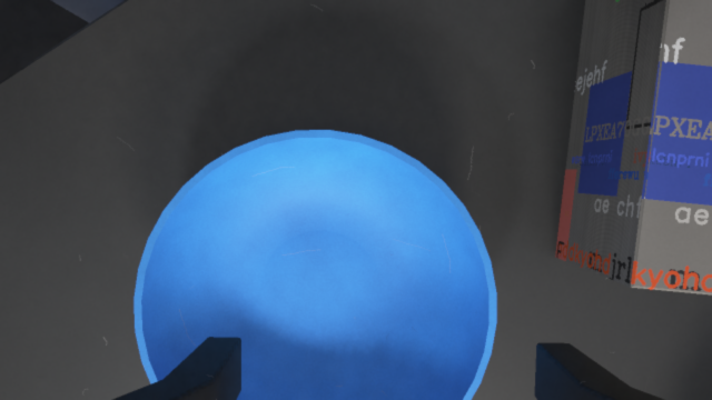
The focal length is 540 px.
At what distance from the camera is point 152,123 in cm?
25.3

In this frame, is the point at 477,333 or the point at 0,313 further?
the point at 0,313

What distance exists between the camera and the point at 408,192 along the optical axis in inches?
9.30

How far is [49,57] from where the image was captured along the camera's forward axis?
9.88 inches

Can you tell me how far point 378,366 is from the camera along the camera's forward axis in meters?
0.25

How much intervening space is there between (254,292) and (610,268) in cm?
15.4

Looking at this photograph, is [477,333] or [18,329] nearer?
[477,333]

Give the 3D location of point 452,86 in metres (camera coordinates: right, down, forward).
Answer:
(0.046, -0.054, 0.256)

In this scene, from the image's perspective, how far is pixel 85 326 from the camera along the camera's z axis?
0.26m

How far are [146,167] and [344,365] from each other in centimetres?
13.2

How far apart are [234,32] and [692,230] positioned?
0.21m

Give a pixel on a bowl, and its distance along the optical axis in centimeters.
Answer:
(320, 273), 25.5 centimeters

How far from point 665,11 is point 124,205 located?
23.7 centimetres

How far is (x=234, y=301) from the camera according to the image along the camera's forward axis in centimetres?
25.4

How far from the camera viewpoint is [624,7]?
216mm

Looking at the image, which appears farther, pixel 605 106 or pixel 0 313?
pixel 0 313

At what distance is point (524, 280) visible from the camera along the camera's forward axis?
26.1 cm

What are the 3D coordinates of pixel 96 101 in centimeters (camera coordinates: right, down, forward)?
(-12.1, -4.6, 25.2)
